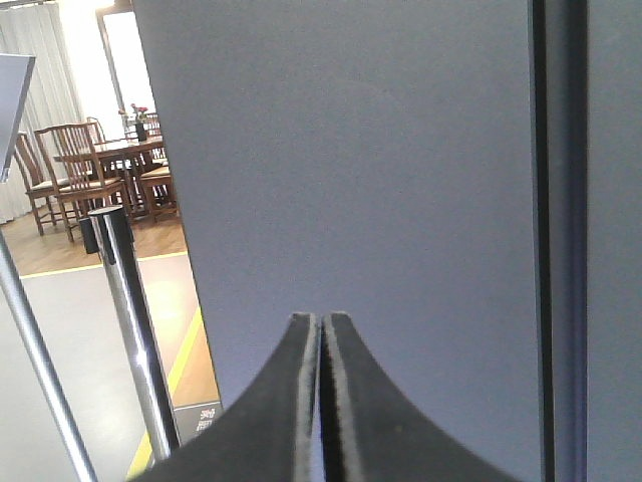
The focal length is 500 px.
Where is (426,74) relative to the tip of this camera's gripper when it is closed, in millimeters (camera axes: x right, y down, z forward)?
(97, -167, 336)

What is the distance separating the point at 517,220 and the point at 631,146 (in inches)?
4.50

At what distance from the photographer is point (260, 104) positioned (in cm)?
48.0

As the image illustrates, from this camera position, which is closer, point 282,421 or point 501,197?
point 282,421

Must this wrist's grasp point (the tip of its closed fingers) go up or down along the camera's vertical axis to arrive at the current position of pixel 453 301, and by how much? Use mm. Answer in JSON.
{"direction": "down", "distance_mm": 53}

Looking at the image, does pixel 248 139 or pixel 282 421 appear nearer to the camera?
pixel 282 421

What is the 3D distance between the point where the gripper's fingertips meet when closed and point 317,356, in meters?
0.022

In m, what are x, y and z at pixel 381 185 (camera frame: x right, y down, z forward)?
(0.061, -0.039, 0.496)

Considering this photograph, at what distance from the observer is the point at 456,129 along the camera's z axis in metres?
0.468

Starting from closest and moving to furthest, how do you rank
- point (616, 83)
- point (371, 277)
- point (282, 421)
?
1. point (282, 421)
2. point (616, 83)
3. point (371, 277)

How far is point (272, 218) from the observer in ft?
1.697

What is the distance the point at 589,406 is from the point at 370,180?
343 millimetres

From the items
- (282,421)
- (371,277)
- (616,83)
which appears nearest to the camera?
(282,421)

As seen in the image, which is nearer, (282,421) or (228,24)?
(282,421)

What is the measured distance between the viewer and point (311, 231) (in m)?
0.520

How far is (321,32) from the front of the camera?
45.2 centimetres

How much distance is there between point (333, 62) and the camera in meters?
0.461

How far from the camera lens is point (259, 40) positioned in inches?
17.98

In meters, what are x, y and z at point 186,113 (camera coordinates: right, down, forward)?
(-0.131, -0.107, 0.486)

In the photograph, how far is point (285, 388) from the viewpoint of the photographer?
82 millimetres

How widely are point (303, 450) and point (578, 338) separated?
540mm

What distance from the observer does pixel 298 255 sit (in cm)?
52.9

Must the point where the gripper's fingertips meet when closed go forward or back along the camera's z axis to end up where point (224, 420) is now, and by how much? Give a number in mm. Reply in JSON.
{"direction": "back", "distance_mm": 48}

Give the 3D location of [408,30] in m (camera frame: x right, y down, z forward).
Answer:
(0.078, -0.172, 0.445)

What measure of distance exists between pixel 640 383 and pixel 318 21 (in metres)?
0.481

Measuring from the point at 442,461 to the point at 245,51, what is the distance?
0.449m

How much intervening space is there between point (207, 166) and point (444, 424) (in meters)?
0.419
